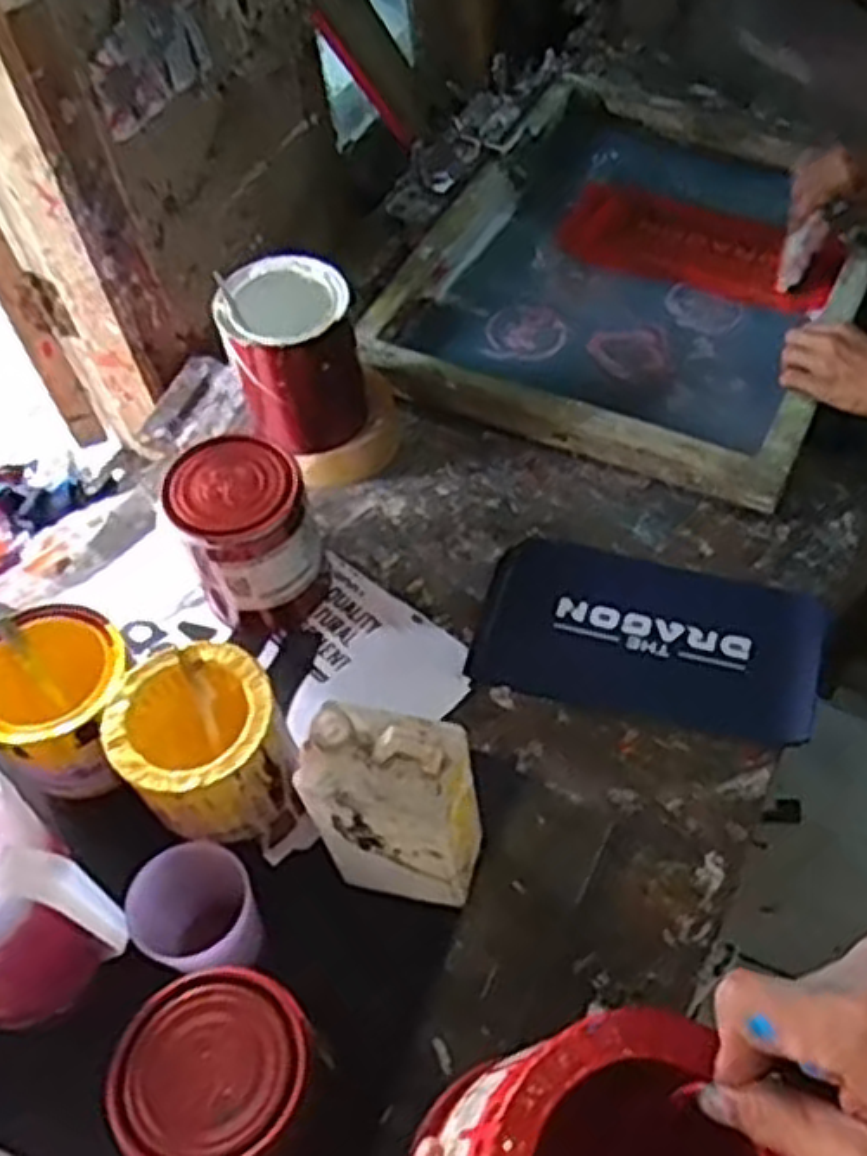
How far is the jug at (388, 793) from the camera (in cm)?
71.7
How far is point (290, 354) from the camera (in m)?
0.91
